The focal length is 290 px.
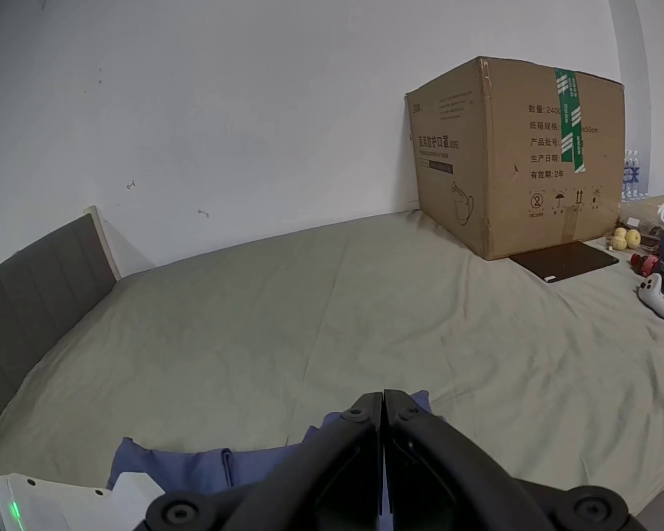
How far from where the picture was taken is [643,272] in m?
0.398

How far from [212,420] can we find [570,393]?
516 mm

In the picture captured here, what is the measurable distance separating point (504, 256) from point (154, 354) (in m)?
0.883

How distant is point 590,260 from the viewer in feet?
1.723

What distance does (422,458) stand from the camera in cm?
6.6

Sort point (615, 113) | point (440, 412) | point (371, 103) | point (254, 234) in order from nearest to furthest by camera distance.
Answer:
point (440, 412) < point (615, 113) < point (371, 103) < point (254, 234)

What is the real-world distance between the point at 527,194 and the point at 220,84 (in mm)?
1158

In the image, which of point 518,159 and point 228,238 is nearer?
point 518,159

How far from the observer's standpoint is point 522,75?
465 millimetres

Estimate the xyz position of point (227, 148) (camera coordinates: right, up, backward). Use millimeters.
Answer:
(-440, 467, -1089)

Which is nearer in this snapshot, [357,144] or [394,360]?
[394,360]

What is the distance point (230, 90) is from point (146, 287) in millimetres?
826

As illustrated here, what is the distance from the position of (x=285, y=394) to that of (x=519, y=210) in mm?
653

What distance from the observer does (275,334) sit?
0.556 m

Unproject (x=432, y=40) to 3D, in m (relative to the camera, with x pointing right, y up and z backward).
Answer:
(0.364, 0.939, -0.910)

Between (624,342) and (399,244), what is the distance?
2.156ft

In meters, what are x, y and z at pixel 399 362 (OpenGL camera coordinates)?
(0.100, -0.149, -0.419)

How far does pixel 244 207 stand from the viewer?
1185 millimetres

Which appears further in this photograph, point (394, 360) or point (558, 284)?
point (558, 284)

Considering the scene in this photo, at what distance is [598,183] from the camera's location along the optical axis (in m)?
0.555

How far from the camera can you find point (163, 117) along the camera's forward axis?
1.014m

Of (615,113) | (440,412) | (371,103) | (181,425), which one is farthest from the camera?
(371,103)

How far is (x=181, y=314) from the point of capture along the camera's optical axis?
721 millimetres
